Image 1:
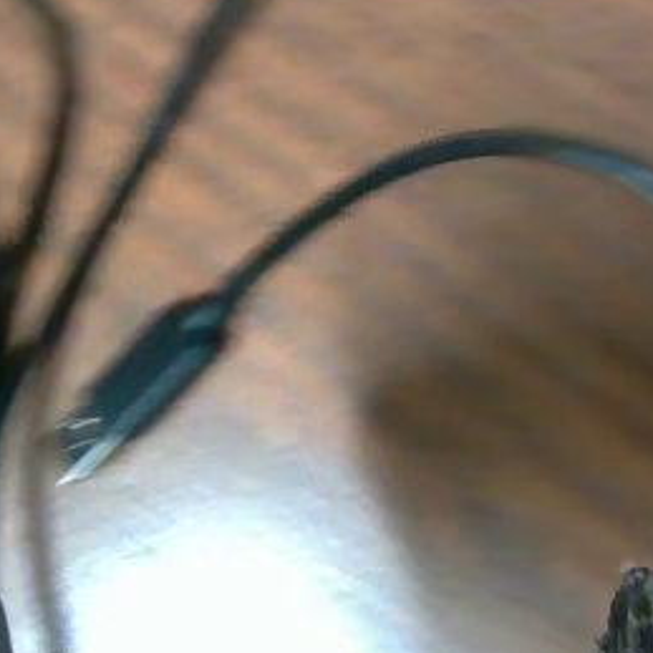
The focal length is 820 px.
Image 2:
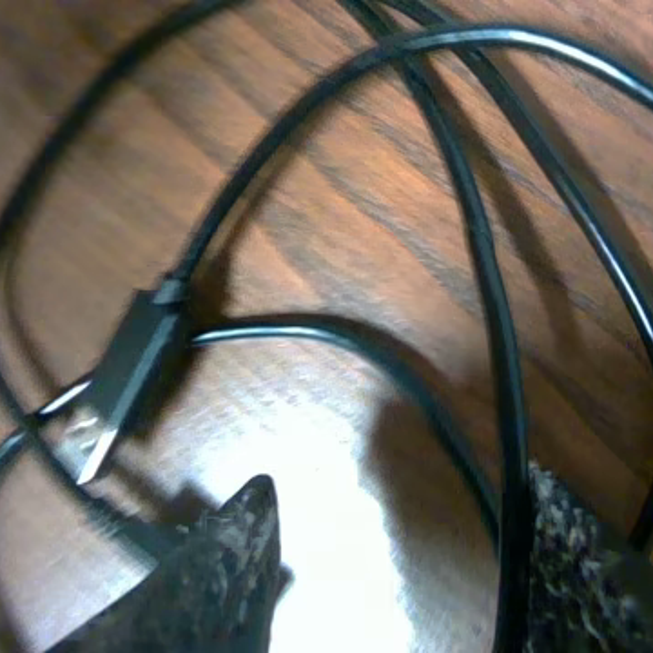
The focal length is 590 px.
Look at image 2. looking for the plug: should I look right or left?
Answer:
left
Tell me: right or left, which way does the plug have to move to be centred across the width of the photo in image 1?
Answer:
right
